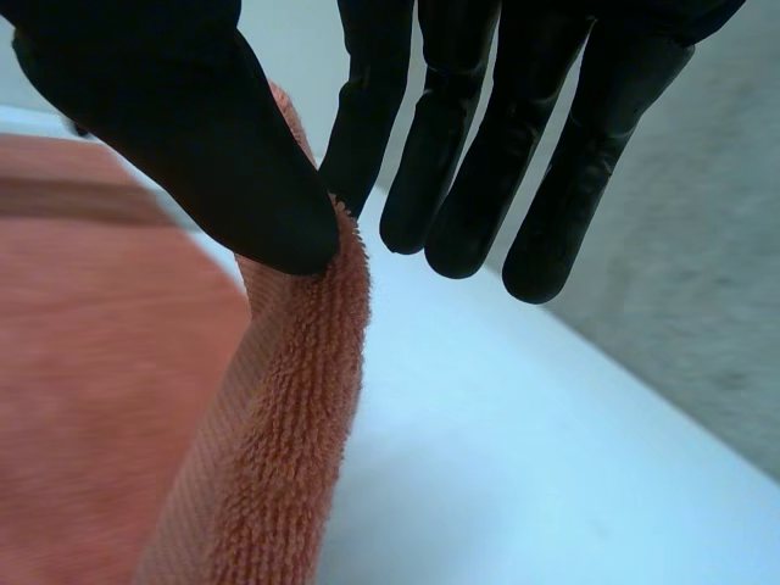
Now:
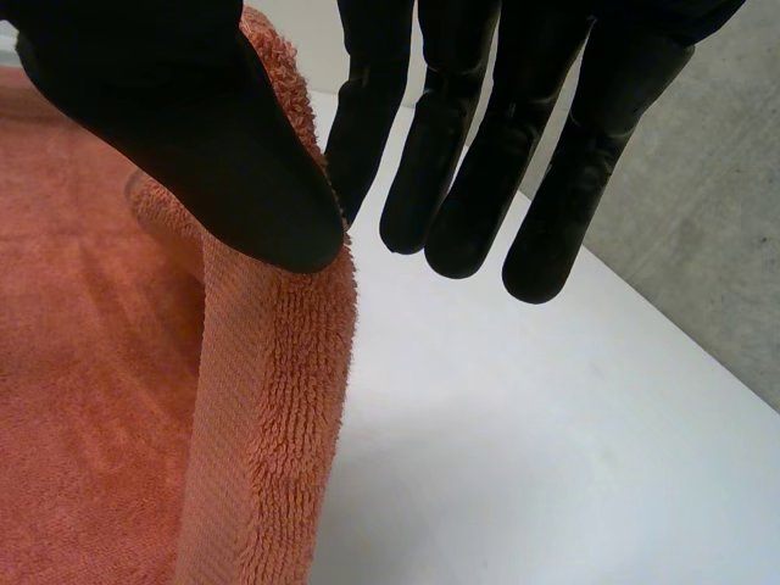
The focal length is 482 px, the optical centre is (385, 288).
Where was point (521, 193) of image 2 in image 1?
hidden
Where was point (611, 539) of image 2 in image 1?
out of view
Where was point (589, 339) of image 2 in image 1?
[546, 389]
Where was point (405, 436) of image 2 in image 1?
[378, 548]
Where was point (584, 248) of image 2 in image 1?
hidden
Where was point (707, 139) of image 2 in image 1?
[626, 180]
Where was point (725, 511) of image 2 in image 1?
[719, 569]
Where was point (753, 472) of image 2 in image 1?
[726, 515]
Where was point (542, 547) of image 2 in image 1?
out of view
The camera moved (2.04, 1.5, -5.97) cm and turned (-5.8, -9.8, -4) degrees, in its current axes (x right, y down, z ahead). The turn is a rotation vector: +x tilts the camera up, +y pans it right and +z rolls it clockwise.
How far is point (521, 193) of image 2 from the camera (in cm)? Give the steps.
In image 1: hidden, so can't triangulate
Depth ≈ 85.4 cm
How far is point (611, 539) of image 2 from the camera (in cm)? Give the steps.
In image 1: out of view, so can't triangulate
Depth ≈ 34.4 cm
